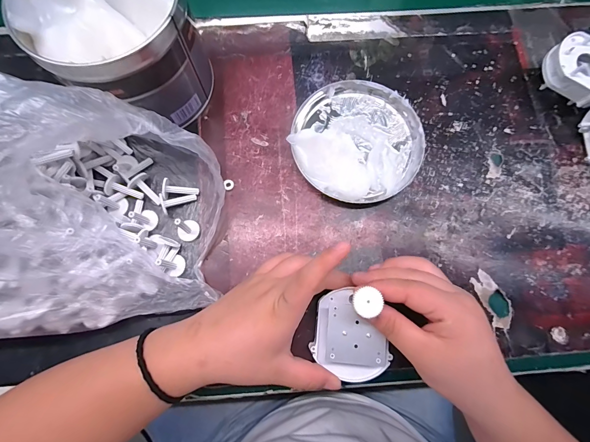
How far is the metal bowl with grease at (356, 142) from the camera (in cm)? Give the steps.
Edge pixels: (286, 139), (425, 139)
Real size ≈ 13.6 cm
Size in pixels = 425 - 286 = 139 px
Focal length ≈ 300 px
Distance = focal length · real size / size in pixels = 300 · 13.6 / 139 = 29.4 cm
